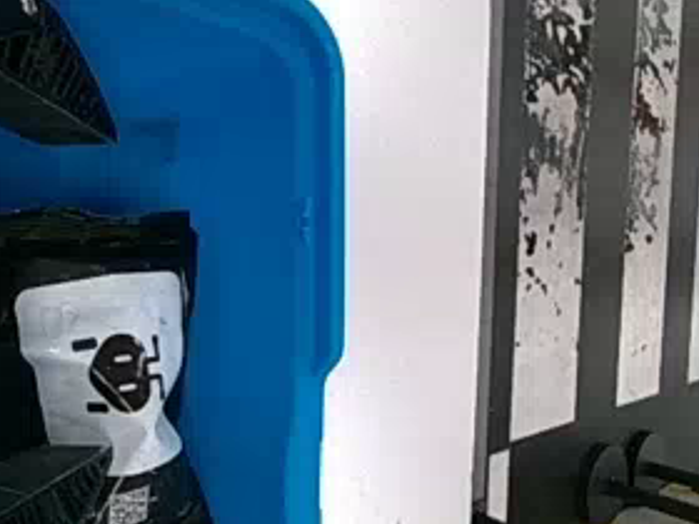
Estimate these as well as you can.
Figure out the length of the white label near (101, 333). Use cm. Roughly is fine. Spell it out. Seven centimetres.
The white label near (101, 333) width (cm)? Roughly is fine. Spell it out. Five centimetres.
